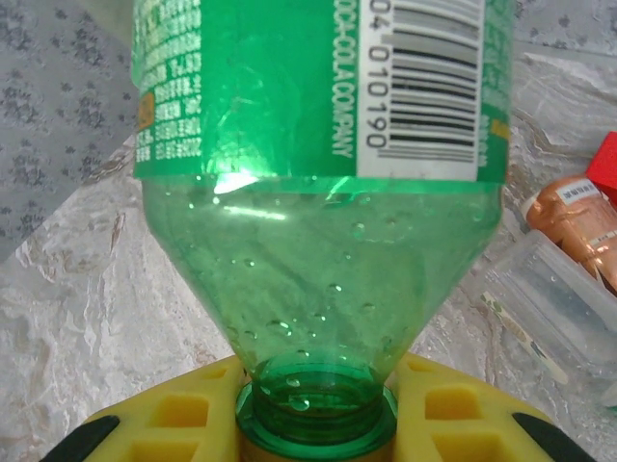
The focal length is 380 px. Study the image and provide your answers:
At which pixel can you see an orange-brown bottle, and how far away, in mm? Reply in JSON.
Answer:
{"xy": [578, 223], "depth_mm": 272}

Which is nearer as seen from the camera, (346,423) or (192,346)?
(346,423)

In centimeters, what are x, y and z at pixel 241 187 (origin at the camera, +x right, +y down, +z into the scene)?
(-0.9, -0.6, 5.0)

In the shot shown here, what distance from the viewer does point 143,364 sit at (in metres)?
0.361

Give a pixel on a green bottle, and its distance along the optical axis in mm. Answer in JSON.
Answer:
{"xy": [318, 192], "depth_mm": 49}

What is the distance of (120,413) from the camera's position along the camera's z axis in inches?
2.54

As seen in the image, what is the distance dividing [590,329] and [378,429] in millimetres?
240

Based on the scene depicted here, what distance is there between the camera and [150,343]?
371mm

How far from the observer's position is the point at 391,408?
0.067m

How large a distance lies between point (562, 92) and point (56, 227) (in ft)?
2.052

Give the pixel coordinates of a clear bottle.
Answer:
[557, 306]

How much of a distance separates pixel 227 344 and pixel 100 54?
0.446 m

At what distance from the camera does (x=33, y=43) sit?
17.96 inches

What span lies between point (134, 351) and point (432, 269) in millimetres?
384

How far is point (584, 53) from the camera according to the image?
16.94 inches

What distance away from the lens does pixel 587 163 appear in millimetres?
357

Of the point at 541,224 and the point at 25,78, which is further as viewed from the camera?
the point at 25,78

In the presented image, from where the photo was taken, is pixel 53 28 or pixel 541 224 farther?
pixel 53 28

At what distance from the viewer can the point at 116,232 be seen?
0.455 m

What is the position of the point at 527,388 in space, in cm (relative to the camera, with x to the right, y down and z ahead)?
(16.4, 11.8, 28.0)
